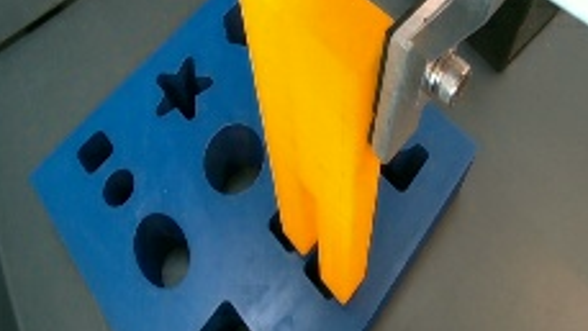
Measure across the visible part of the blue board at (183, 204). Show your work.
Real span ≈ 23.7 cm
Endpoints: (75, 132), (367, 327)
Span in the image = sqrt((367 - 75)^2 + (327 - 132)^2) = 351 px
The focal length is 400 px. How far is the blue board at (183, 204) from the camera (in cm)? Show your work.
Depth = focal length * real span / span in the image = 400 * 23.7 / 351 = 27.0 cm
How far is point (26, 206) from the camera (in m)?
0.34
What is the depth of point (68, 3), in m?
0.43
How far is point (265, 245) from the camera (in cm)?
25.7
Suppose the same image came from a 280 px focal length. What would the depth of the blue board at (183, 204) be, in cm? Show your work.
Depth = focal length * real span / span in the image = 280 * 23.7 / 351 = 18.9 cm
